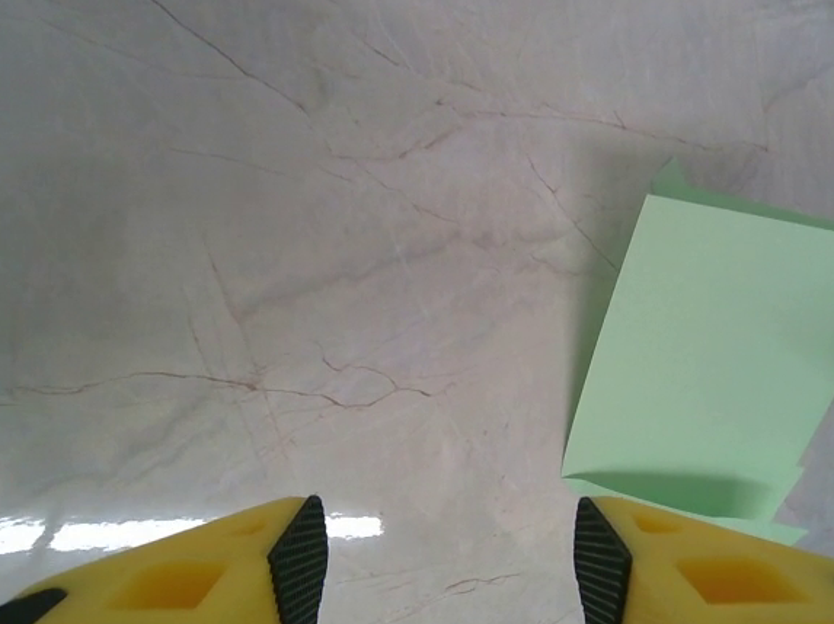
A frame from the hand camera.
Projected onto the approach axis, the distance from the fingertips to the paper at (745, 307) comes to 10.1 cm.
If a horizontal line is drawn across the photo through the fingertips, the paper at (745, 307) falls above it.
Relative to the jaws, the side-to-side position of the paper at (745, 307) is 9.9 cm right.
